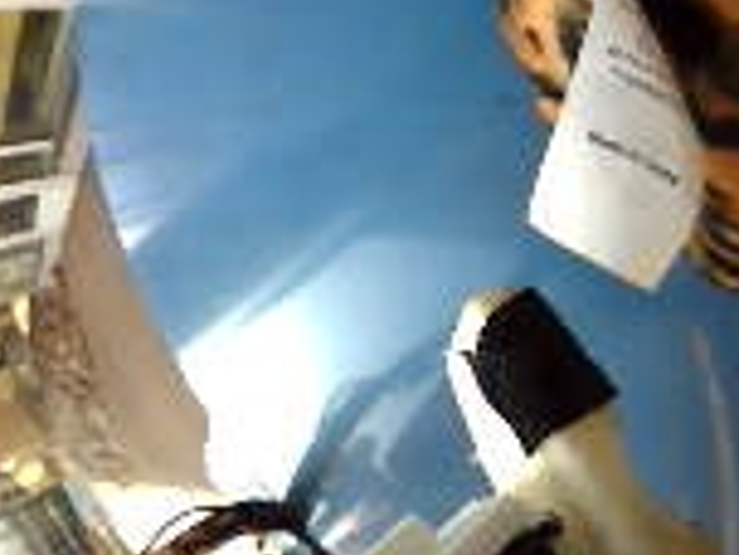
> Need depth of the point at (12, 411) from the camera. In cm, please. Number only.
438.9
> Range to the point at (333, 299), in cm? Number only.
19.5
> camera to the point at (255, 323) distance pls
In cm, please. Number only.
23.8
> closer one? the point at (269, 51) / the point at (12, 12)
point at (269, 51)
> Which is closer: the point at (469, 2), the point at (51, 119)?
point at (469, 2)
